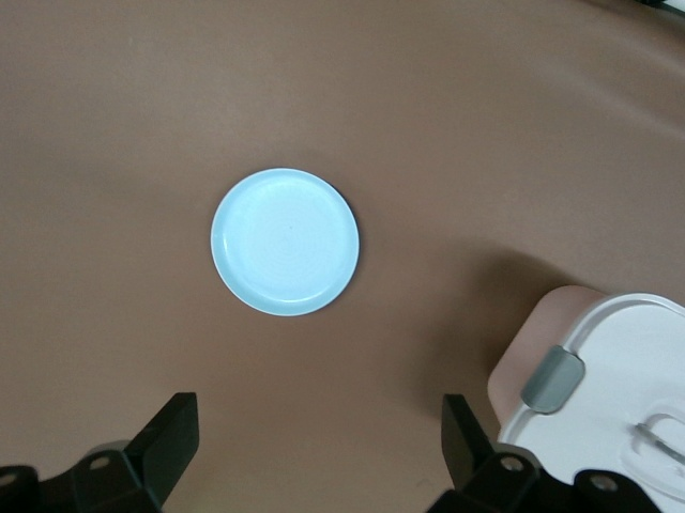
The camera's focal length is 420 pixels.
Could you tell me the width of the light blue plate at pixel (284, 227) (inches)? ~7.3 inches
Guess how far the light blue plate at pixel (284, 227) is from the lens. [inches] ~20.8 inches
